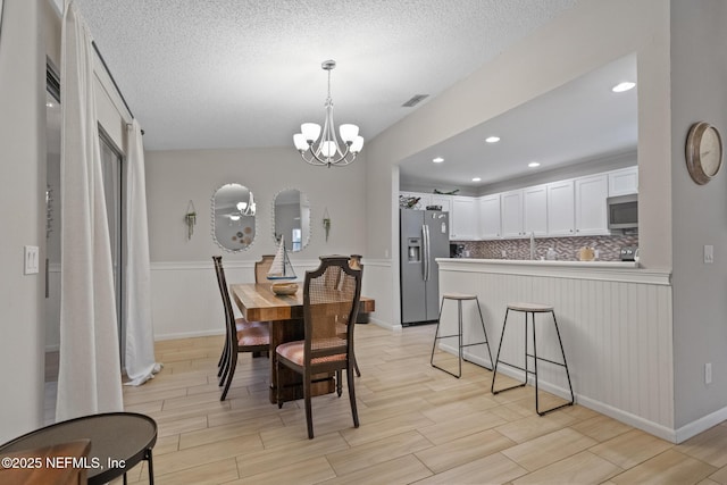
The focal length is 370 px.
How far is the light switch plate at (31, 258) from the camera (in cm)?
156.6
